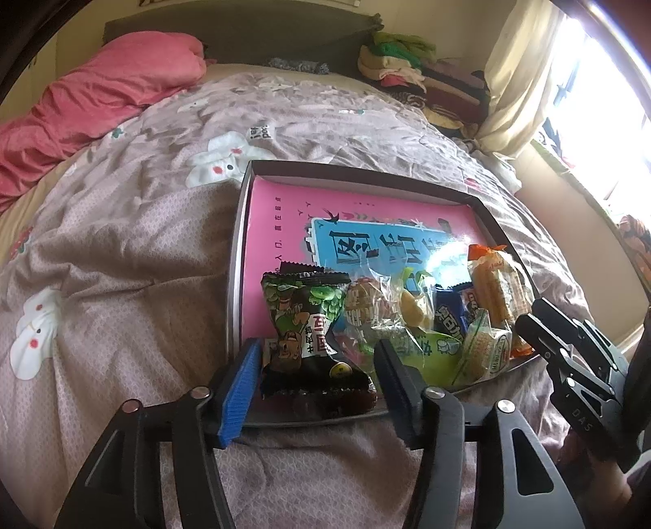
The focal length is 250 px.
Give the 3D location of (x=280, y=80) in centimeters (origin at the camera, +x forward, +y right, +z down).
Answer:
(63.3, -13.1, -65.5)

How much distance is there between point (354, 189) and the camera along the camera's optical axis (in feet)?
0.862

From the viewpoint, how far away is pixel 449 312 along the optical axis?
16.6cm

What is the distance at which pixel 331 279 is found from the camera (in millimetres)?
140

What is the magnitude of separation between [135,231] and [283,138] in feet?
0.898

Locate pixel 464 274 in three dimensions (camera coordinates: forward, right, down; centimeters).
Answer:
(22.7, 14.8, -0.4)

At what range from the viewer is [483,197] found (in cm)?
38.1

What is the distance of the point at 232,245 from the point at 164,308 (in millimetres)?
66

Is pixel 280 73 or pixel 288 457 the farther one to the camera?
pixel 280 73

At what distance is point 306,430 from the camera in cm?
11.6

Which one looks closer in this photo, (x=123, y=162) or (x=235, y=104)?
(x=123, y=162)

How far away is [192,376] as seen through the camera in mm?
126

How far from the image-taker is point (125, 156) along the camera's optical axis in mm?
241

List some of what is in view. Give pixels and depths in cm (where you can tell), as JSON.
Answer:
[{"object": "dark-rimmed tray", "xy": [366, 169]}, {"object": "pink duvet", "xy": [102, 90]}, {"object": "curtain", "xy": [521, 73]}, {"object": "mauve patterned quilt", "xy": [122, 244], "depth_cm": 14.2}, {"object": "green-and-black pea packet", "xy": [309, 326], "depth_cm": 11.4}]

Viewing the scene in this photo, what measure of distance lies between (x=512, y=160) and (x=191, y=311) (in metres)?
1.777

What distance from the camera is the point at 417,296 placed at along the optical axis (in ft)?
0.530

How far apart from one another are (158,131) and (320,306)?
42.6 centimetres

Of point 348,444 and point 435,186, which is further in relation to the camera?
point 435,186
